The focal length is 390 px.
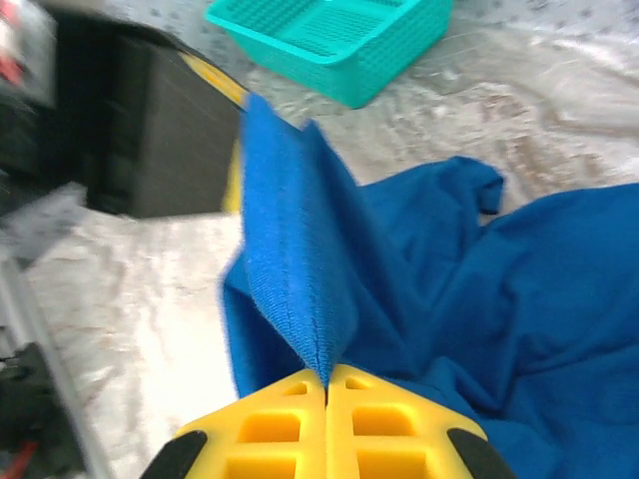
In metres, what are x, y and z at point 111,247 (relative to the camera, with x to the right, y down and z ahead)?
(-0.297, 0.011, 0.549)

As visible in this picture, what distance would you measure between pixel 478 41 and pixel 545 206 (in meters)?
0.306

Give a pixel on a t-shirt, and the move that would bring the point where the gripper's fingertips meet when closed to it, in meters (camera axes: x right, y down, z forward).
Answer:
(498, 300), offset (0.140, 0.013, 0.215)

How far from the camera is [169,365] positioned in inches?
16.24

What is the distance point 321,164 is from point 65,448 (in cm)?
43.9

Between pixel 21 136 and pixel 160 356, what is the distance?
0.367 m

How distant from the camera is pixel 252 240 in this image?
98mm

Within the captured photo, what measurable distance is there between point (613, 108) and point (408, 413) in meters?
0.479

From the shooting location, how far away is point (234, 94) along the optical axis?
140 mm

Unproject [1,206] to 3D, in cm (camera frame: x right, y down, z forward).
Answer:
(-9.1, -1.0, 11.0)

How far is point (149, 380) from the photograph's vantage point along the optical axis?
16.17 inches

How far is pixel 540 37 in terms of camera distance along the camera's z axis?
0.500m

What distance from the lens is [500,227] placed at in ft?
1.103

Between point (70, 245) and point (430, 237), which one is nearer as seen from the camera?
point (430, 237)

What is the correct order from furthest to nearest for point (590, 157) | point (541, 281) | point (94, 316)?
point (94, 316) → point (590, 157) → point (541, 281)

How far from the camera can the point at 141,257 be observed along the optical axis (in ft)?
1.699

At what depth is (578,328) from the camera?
0.285 metres

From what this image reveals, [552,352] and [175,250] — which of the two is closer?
[552,352]
